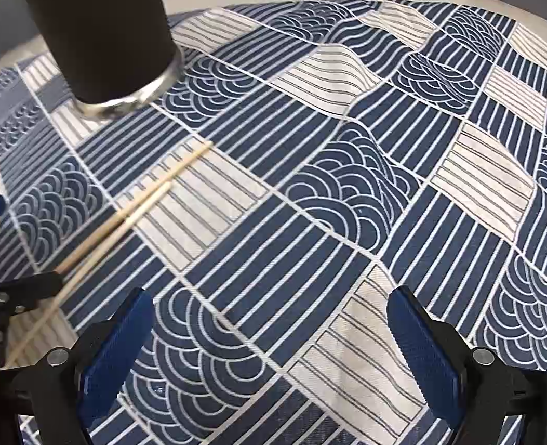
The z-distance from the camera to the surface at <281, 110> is 0.223 m.
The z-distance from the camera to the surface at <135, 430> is 0.130 m.
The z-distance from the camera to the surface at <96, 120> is 0.230 m.
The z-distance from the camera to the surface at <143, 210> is 0.187 m.
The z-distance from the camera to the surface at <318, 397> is 0.138 m.
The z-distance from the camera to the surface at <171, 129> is 0.219 m.
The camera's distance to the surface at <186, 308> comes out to 0.161 m.
